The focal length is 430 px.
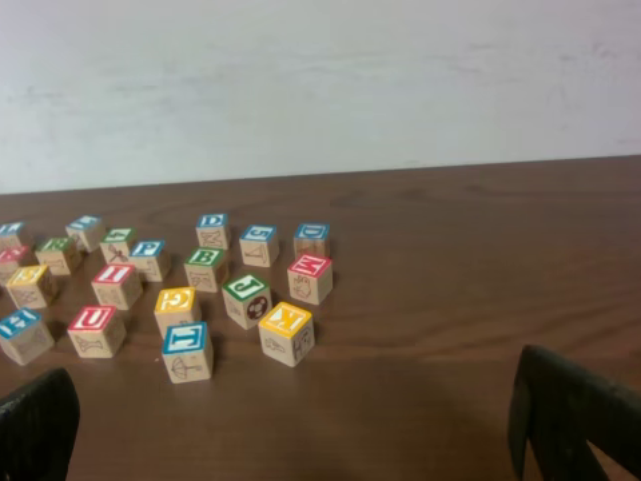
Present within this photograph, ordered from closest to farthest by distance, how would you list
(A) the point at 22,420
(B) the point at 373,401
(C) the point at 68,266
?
(A) the point at 22,420
(B) the point at 373,401
(C) the point at 68,266

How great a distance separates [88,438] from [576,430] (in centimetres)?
29.5

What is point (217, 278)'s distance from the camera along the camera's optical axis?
15.62 inches

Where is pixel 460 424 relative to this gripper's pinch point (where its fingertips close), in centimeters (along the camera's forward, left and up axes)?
(18.2, -9.5, -8.0)

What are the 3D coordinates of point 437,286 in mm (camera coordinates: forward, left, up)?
(393, -102, -41)

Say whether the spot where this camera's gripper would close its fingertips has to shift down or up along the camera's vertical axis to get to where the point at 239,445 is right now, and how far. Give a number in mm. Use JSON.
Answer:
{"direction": "down", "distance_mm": 94}

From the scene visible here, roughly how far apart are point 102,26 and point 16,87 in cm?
16.0

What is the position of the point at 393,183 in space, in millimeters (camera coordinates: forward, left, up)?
(582, -95, 75)

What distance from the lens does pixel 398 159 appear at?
61.2cm

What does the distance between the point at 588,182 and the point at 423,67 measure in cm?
24.2

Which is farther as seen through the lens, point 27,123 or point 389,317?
point 27,123

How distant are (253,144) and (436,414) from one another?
0.435 metres

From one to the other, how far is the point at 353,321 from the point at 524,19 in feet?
1.372

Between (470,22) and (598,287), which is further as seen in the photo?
(470,22)

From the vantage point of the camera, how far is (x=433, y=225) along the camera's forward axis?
1.588 feet

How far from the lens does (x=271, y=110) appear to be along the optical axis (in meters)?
0.576

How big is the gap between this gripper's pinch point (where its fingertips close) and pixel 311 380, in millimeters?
225

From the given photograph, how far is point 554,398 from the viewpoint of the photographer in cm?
8.0

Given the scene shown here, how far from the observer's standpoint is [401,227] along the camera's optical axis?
1.583ft

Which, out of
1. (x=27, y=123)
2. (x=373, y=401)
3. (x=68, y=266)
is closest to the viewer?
(x=373, y=401)

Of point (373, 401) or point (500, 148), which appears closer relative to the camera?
point (373, 401)

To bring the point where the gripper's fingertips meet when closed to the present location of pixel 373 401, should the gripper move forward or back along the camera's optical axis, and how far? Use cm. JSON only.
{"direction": "forward", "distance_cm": 19.8}

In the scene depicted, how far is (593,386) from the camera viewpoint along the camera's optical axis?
7.4cm

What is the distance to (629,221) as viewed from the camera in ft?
1.538

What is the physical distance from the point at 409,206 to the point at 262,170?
221 millimetres

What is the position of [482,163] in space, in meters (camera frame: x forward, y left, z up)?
(0.614, -0.221, 0.106)

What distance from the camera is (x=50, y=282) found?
0.402 metres
